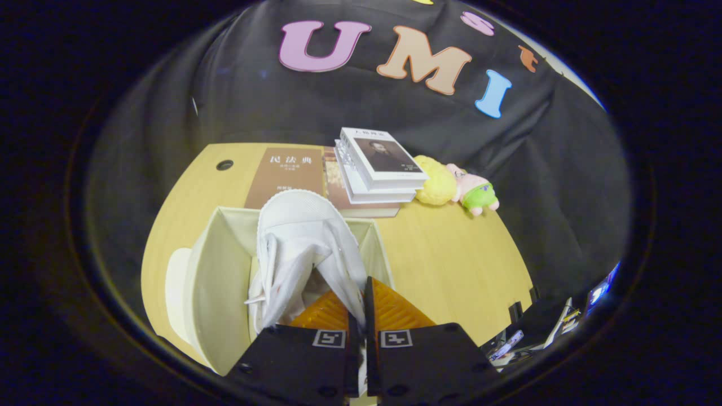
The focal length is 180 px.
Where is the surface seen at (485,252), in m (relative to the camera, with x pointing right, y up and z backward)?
(0.378, -0.152, -0.478)

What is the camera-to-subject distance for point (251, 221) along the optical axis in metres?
0.202

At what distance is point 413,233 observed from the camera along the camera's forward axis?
0.455m

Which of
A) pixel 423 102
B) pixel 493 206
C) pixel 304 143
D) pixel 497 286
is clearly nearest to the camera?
pixel 497 286

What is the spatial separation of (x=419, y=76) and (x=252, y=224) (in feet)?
2.679

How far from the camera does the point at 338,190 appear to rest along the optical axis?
424 millimetres

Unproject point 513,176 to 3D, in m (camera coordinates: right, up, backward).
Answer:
(0.940, 0.244, -0.882)

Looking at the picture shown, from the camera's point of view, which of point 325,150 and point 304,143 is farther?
point 304,143

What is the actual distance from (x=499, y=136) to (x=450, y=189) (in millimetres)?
678

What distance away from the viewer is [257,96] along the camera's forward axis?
0.508 meters

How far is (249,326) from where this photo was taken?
18.4cm

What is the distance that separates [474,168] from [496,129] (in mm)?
310

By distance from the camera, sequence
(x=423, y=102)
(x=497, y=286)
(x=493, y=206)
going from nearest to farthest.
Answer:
(x=497, y=286) < (x=493, y=206) < (x=423, y=102)

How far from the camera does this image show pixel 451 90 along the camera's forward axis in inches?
22.90

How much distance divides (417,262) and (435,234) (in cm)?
12.1

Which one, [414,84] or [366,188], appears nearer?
[366,188]

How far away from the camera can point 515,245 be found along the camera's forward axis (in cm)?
55.2

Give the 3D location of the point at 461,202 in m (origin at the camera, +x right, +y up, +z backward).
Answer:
(0.343, 0.030, -0.597)

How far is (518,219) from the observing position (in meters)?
0.863

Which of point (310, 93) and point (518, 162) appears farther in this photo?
point (518, 162)

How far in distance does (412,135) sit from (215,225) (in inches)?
33.31

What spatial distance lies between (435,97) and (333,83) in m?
0.438

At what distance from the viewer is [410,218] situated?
49.1 cm
